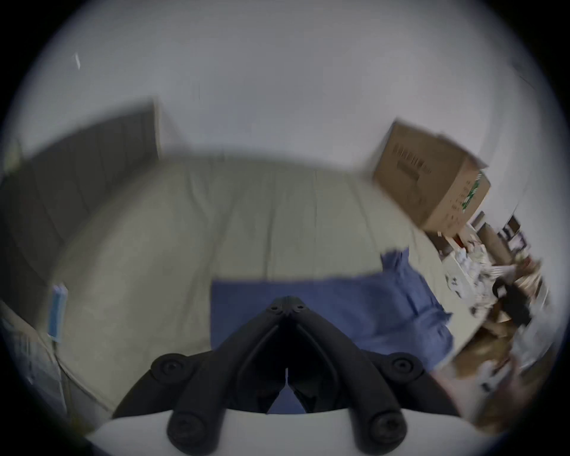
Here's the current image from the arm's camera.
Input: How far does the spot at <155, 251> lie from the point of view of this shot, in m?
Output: Approximately 0.329 m.
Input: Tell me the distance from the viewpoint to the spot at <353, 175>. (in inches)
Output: Its depth is about 39.4 in.
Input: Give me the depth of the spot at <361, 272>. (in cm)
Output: 41.9 cm.
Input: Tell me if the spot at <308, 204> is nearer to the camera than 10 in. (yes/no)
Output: no
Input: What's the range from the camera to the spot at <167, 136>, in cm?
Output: Close to 76.8 cm.
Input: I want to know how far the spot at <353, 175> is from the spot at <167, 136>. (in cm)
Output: I get 120.4 cm.
